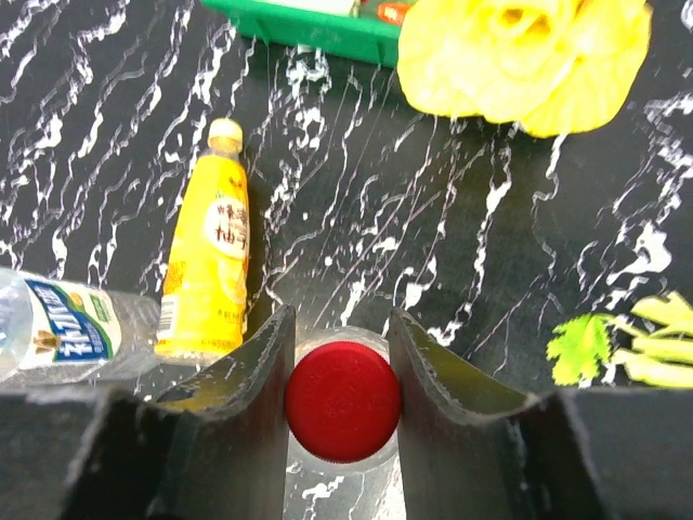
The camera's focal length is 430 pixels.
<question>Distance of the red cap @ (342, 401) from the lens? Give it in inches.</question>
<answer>4.4</answer>
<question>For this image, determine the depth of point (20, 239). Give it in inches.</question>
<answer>17.8</answer>
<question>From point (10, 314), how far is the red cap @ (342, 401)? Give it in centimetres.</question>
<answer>23.5</answer>
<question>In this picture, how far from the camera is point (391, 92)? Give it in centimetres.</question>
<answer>40.4</answer>
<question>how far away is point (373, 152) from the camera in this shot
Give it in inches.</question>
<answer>15.5</answer>
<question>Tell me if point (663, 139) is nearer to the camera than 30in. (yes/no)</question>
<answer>Yes.</answer>
